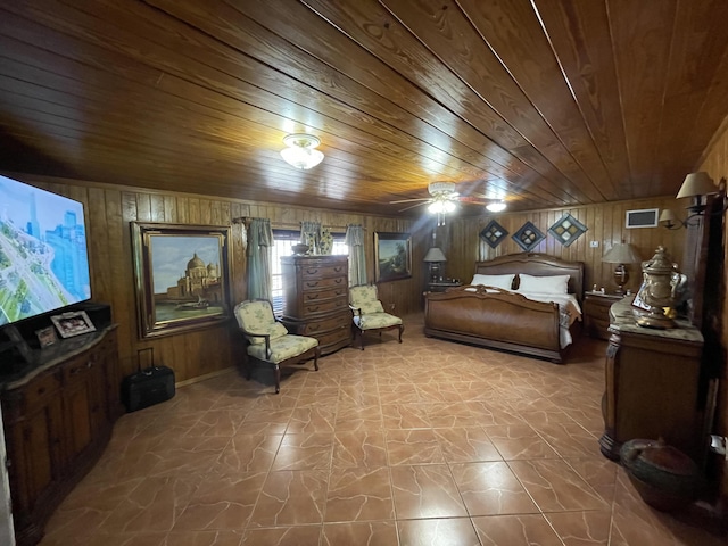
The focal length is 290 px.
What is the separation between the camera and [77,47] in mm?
1081

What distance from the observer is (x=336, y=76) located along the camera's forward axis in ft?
4.27

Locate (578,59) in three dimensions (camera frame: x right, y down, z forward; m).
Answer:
(0.88, -0.87, 1.21)

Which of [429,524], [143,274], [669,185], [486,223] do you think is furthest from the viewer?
[486,223]

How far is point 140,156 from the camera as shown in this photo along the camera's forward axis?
226 cm

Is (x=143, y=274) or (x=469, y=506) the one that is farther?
(x=143, y=274)

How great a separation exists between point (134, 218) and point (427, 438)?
143 inches

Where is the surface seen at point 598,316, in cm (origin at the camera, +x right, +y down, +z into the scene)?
(380, 71, 477)

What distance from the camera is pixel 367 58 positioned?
1184 mm

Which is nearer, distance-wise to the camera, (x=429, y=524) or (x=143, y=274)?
(x=429, y=524)

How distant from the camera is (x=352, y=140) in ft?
6.66

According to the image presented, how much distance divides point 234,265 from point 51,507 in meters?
2.69

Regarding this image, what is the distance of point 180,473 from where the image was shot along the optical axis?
211cm

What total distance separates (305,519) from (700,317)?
2.86m

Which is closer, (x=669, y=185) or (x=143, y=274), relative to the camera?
(x=143, y=274)

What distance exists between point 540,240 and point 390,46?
5.76 meters

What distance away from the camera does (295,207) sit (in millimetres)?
4586

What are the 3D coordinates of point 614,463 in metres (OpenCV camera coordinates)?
(1.79, 1.36, 2.10)

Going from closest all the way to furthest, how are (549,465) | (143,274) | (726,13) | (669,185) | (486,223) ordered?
(726,13) → (549,465) → (143,274) → (669,185) → (486,223)

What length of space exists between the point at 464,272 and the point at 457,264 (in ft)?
0.81

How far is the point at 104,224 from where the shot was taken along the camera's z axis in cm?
300

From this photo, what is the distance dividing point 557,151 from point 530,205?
3.21m

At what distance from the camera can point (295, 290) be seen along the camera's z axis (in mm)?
4105
